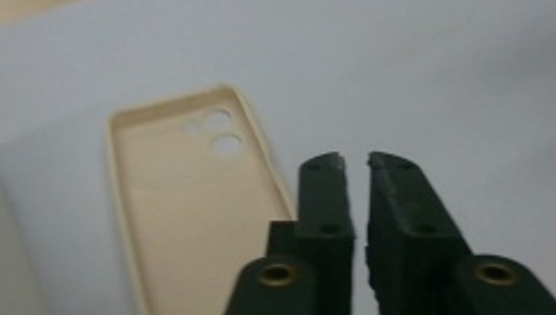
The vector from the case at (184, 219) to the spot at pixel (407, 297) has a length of 19.4 centimeters.
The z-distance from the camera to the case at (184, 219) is 25.7 centimeters.
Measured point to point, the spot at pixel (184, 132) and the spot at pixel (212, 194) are 4.9 centimeters apart.
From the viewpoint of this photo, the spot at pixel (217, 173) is 27.7 centimeters away.
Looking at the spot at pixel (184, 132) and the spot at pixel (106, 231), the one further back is the spot at pixel (184, 132).
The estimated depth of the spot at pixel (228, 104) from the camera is 31.0 centimeters.
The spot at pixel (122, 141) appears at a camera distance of 29.3 centimeters.
